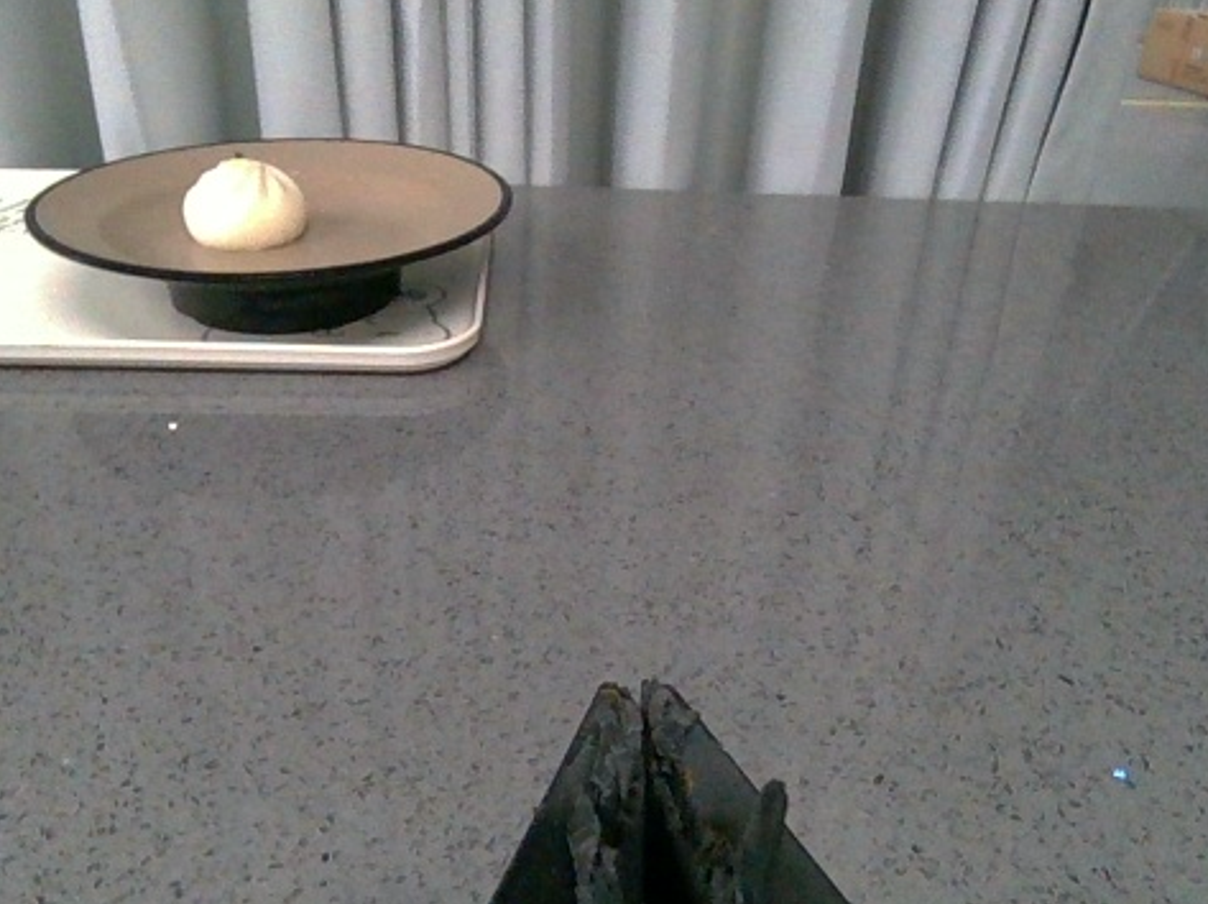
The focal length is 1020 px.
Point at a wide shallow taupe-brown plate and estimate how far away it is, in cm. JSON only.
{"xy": [389, 203], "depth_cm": 54.3}
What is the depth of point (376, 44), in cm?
65.4
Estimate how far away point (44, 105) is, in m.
0.709
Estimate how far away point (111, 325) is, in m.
0.468
